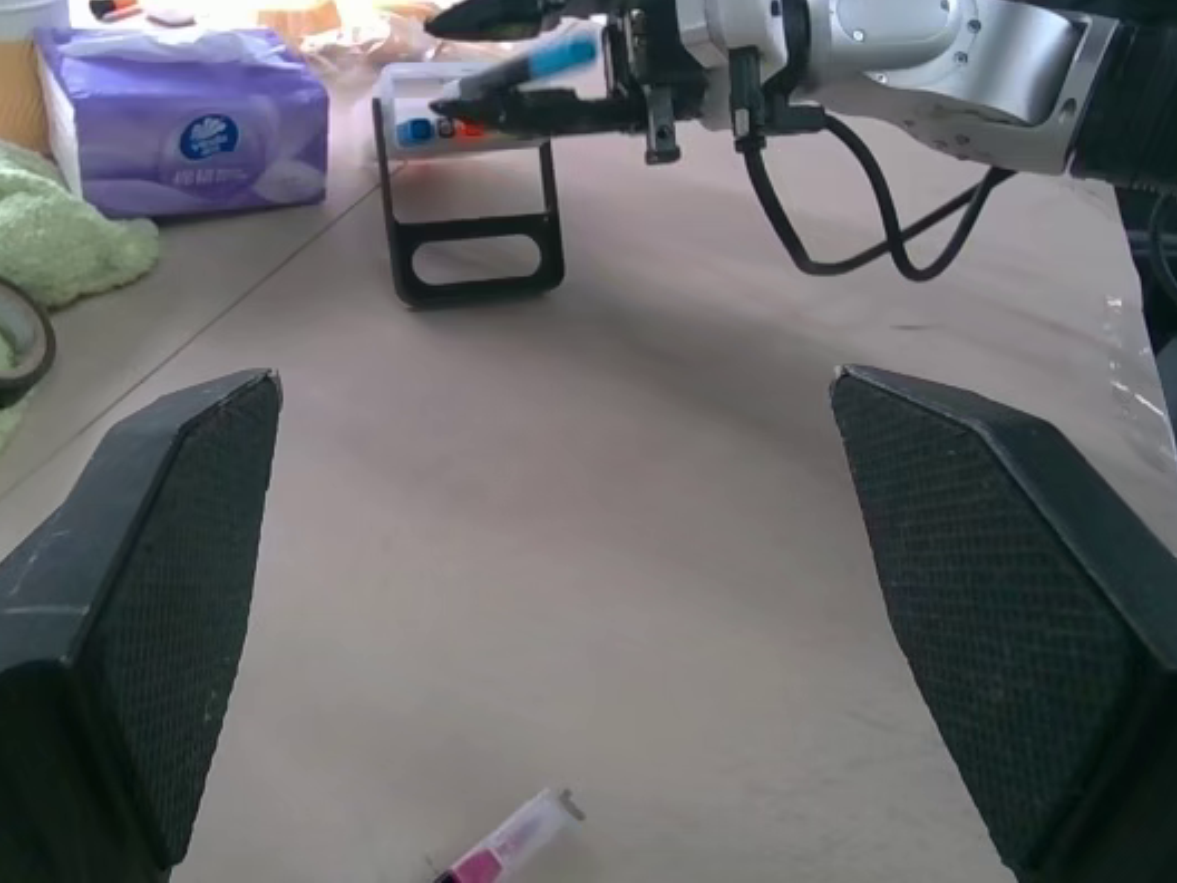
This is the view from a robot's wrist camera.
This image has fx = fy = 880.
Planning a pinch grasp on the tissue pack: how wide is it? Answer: roughly 3.3 inches
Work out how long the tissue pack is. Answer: roughly 4.9 inches
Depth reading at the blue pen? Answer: roughly 13.2 inches
